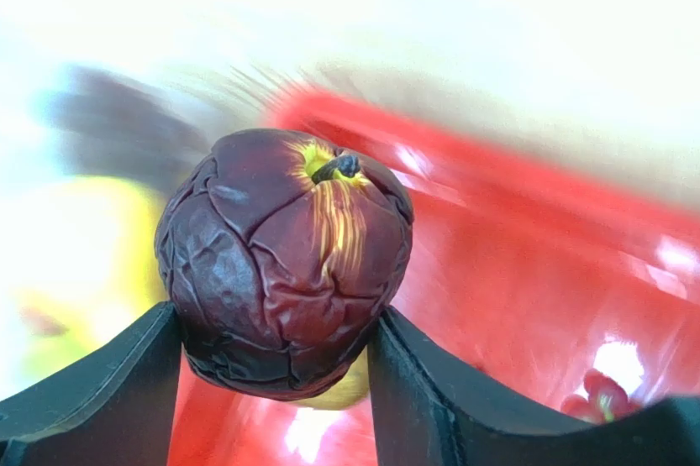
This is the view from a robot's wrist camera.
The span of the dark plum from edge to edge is 5.8 cm.
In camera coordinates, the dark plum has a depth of 11.5 cm.
